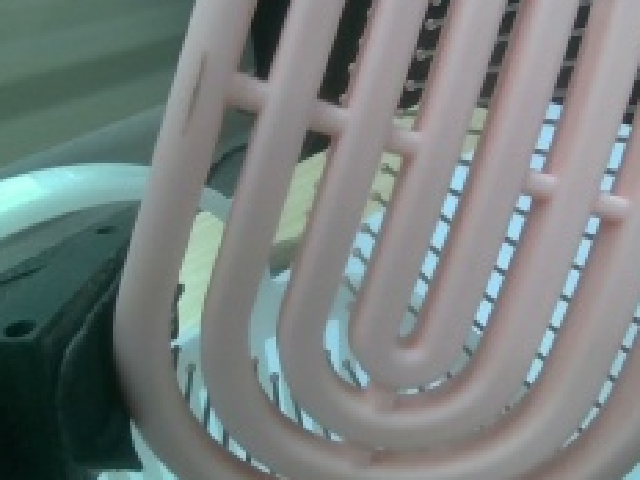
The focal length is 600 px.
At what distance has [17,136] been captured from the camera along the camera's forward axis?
124.9cm

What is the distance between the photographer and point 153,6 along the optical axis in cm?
132.4

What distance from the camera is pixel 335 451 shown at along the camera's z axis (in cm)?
8.0

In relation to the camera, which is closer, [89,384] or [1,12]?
[89,384]

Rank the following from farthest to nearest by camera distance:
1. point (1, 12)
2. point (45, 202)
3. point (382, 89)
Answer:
point (1, 12)
point (45, 202)
point (382, 89)

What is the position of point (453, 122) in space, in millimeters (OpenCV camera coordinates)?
(15, -13, 64)

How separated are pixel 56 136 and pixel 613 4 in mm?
1393

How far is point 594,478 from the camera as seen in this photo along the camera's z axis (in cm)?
7.4

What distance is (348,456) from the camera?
79mm

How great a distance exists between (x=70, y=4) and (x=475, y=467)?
4.400 feet

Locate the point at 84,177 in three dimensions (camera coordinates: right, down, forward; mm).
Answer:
(-35, -9, 90)

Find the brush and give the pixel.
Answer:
[459,216]

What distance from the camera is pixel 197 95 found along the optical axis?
0.06 m

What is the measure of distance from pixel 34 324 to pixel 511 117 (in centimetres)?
5.8

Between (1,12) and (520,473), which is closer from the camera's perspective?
(520,473)

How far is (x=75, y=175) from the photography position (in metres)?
0.09

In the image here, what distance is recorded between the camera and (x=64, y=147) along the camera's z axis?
132.9 centimetres

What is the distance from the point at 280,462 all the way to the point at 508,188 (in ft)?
0.15
